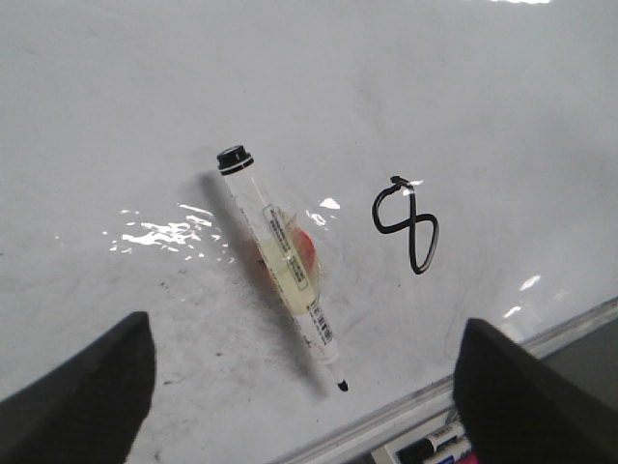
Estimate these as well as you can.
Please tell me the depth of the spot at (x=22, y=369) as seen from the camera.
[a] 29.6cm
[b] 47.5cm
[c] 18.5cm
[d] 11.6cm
[c]
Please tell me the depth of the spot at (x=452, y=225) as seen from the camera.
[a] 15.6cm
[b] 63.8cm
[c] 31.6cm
[c]
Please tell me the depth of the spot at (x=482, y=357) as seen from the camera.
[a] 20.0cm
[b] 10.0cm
[b]
